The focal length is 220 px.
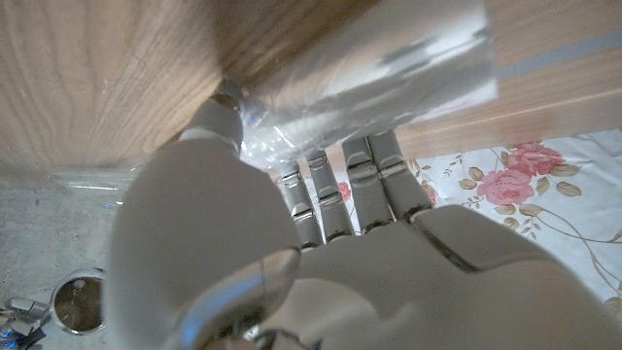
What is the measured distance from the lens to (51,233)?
0.647 m

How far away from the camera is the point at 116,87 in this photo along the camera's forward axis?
0.120 metres

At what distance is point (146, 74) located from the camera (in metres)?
0.109

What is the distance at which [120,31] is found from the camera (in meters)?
0.083
